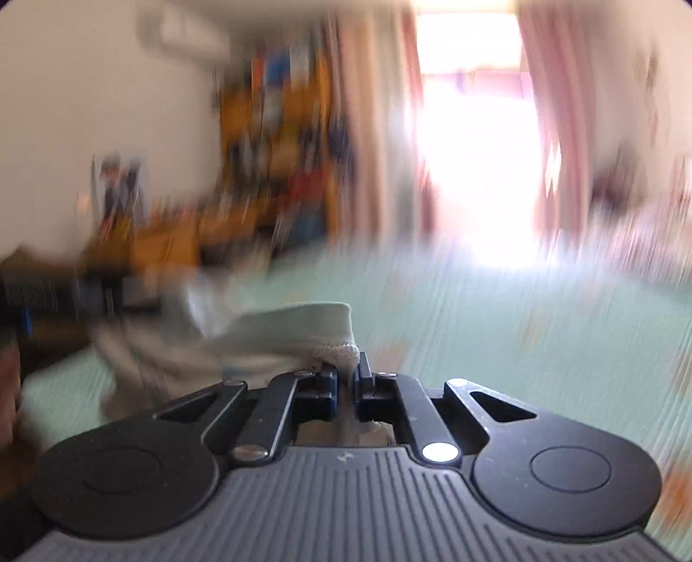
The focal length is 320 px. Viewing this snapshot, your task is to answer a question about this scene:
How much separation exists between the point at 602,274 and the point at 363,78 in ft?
7.423

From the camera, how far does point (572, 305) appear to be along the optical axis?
75.6cm

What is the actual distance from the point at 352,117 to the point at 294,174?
2.222 feet

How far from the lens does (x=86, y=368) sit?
514mm

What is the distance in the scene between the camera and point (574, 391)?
0.401 meters

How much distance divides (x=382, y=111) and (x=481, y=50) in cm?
116.0

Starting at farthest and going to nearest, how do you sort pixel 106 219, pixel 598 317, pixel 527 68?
pixel 527 68 > pixel 106 219 > pixel 598 317

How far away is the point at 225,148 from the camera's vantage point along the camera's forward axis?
247.8 centimetres

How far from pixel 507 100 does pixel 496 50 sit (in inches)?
20.20

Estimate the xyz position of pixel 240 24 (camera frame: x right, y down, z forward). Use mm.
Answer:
(-955, -2314, 2090)

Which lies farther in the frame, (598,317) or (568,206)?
(568,206)

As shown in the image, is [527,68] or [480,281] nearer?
[480,281]

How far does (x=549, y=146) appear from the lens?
1972mm

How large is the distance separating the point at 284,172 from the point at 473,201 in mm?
1511

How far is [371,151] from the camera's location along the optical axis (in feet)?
7.860

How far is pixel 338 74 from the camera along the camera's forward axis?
231.8 cm

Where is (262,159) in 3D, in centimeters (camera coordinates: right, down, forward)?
(-68.0, -99.0, 241.4)

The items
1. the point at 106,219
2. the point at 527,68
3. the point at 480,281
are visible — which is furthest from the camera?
the point at 527,68

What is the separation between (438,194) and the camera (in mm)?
2441

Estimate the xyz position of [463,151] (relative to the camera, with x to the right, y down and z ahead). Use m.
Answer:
(0.958, -1.080, 2.402)

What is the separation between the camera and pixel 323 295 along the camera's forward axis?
1010mm

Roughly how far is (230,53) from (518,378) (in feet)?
9.966
